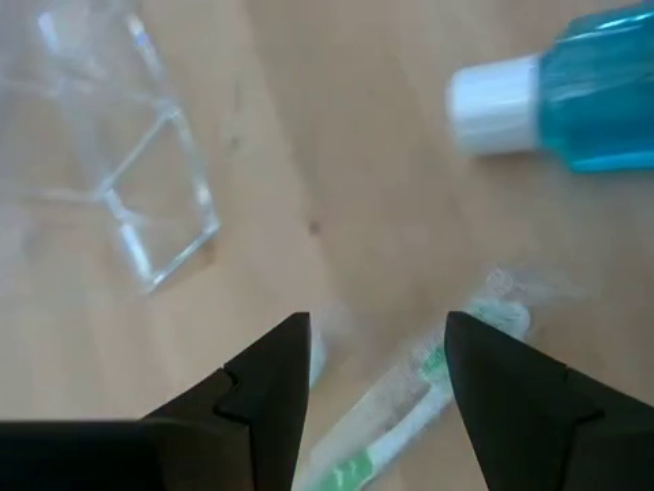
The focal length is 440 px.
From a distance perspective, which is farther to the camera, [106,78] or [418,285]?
[106,78]

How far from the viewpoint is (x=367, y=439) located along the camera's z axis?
142 mm

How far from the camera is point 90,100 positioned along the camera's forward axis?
229 mm

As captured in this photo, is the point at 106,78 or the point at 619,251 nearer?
the point at 619,251

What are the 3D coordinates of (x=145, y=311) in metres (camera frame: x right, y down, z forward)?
(-0.083, 0.030, 0.201)

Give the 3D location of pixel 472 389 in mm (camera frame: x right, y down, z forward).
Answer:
(30, 29, 89)

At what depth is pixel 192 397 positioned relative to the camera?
6.5cm

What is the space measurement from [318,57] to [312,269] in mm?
75

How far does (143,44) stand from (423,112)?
14.6 centimetres

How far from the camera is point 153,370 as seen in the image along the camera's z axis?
0.197 metres

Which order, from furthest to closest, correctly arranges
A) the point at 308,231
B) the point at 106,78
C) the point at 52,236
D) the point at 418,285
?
the point at 52,236 > the point at 106,78 > the point at 308,231 > the point at 418,285

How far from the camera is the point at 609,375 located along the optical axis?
109 mm

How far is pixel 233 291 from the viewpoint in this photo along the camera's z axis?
174 millimetres

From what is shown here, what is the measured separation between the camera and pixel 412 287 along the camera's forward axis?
13.7 centimetres

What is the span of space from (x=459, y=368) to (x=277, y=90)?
4.75 inches

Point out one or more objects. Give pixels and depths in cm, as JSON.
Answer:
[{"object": "green toothbrush", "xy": [403, 426], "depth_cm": 13.6}]

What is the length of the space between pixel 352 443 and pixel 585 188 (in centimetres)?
10.5

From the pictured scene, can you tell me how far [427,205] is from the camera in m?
0.135
